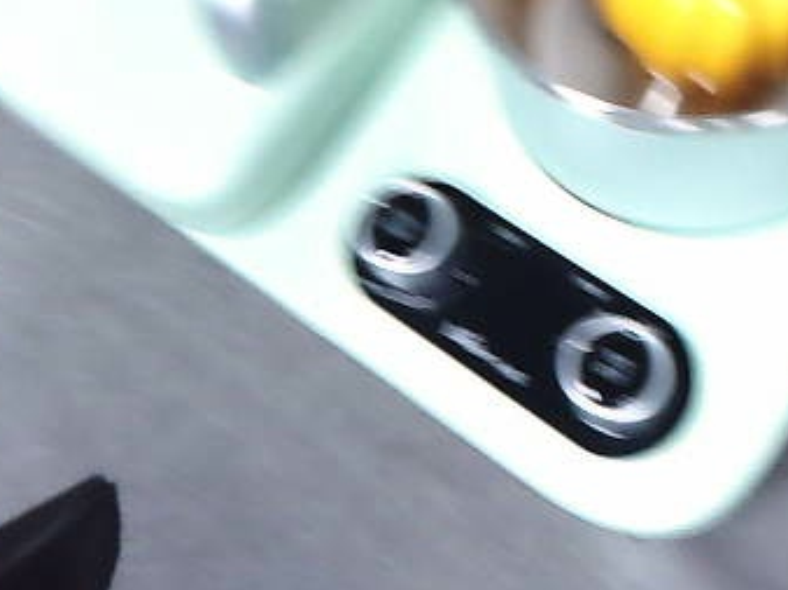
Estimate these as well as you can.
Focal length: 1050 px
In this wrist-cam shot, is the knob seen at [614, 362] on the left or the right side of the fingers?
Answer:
right
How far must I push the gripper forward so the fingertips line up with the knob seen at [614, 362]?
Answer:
approx. 18.9 cm
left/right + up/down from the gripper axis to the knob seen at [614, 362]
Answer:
right by 3.3 cm, then down by 7.8 cm
